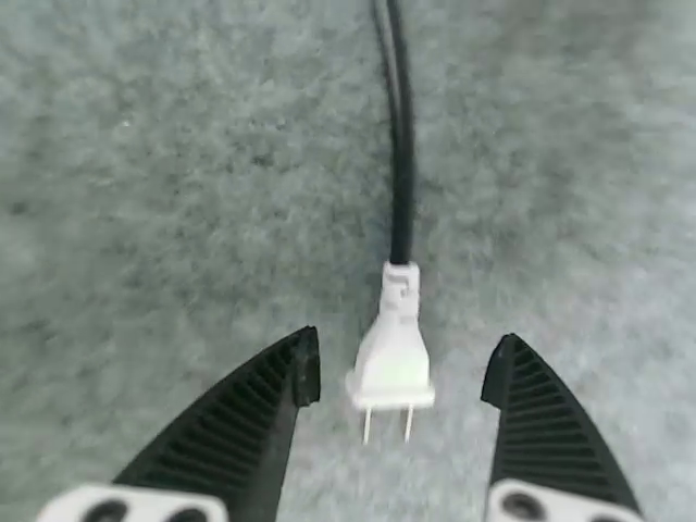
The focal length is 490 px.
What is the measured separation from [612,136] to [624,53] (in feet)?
0.074

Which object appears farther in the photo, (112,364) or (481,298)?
(481,298)

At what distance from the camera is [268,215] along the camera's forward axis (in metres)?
0.127

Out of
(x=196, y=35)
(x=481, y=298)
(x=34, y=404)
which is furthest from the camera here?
(x=481, y=298)

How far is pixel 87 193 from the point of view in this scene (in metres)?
0.115

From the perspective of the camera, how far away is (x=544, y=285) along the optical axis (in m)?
0.161

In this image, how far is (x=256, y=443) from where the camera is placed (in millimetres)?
92

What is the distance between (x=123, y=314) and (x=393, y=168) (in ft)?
0.262

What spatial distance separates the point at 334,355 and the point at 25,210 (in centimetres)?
8.9

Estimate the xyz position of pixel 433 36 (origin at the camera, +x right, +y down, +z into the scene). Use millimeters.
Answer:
(22, -54, 121)

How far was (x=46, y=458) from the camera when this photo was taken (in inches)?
5.46

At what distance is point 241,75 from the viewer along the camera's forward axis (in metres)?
0.114

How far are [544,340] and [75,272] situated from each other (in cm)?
14.5

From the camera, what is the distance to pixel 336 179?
12.8 cm

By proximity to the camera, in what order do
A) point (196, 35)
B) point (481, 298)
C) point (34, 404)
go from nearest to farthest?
1. point (196, 35)
2. point (34, 404)
3. point (481, 298)

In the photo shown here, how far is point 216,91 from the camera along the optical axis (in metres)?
0.114

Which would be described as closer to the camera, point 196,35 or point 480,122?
point 196,35

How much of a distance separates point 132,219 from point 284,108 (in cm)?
4.5

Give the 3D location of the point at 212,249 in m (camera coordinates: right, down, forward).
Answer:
(-0.033, -0.002, 0.127)

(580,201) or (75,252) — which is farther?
(580,201)

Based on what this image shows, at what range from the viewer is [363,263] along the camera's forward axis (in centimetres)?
14.0

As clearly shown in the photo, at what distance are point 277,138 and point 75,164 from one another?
0.046 meters

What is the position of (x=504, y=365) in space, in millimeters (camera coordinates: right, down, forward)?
(37, 25, 113)
